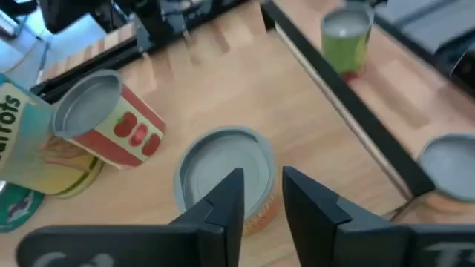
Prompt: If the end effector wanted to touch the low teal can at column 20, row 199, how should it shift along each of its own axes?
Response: 19.7 cm left, 6.5 cm down and 7.4 cm forward.

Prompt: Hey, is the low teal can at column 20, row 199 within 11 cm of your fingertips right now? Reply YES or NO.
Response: NO.

